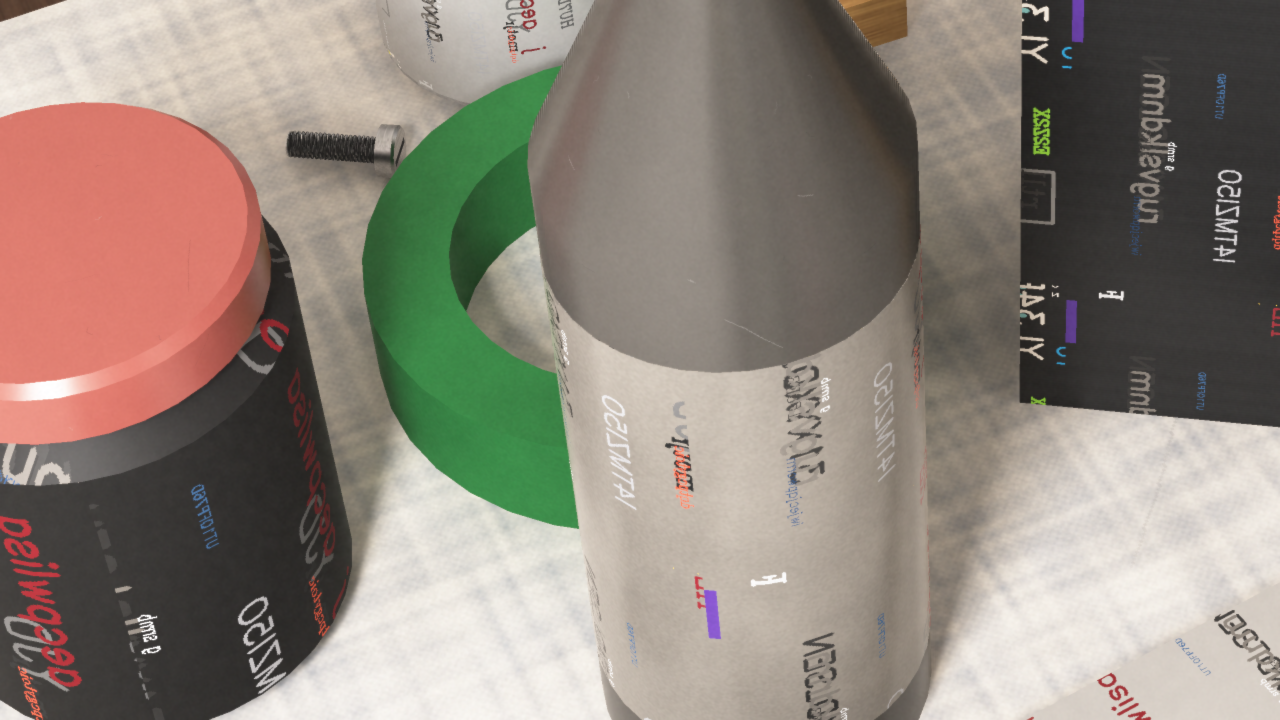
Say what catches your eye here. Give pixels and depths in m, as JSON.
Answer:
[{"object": "bolt", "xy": [352, 148], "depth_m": 0.723}]

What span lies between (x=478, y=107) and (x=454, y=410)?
84 mm

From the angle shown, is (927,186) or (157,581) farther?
(927,186)

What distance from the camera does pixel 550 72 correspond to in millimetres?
710

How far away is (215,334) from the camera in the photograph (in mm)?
571

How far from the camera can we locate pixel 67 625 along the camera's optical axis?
60.1cm

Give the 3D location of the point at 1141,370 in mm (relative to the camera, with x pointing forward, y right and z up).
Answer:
(655, 97, -2)

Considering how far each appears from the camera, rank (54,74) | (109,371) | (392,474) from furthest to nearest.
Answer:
(54,74), (392,474), (109,371)

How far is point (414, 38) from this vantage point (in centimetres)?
72.9

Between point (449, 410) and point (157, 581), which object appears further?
point (449, 410)

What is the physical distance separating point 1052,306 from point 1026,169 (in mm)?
36

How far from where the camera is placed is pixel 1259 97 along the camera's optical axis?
597 millimetres

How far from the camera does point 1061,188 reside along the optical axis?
623 millimetres

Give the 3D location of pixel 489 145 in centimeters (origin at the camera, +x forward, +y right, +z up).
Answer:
(69.7, -3.1, 4.4)

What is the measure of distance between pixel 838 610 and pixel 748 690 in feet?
0.077

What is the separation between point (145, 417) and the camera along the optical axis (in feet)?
1.870

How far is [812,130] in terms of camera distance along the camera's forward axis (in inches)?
19.88
